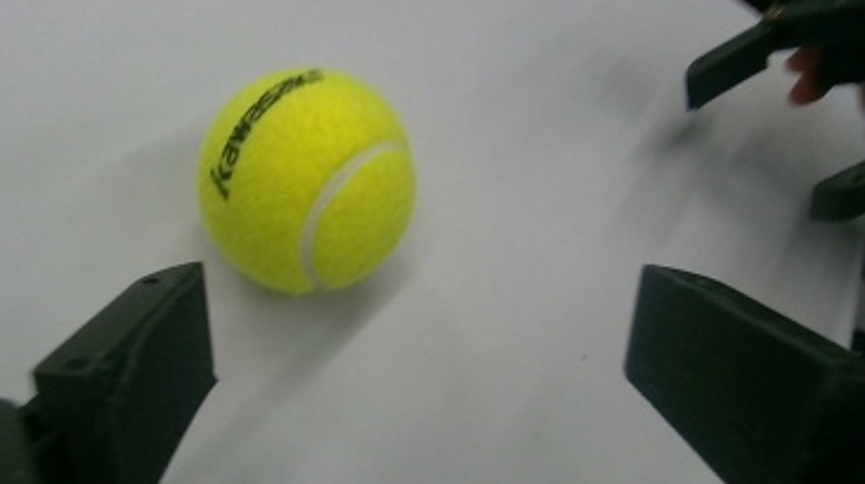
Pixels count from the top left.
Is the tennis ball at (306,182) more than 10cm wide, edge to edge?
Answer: no
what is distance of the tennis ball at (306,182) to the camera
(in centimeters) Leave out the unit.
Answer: 12.8
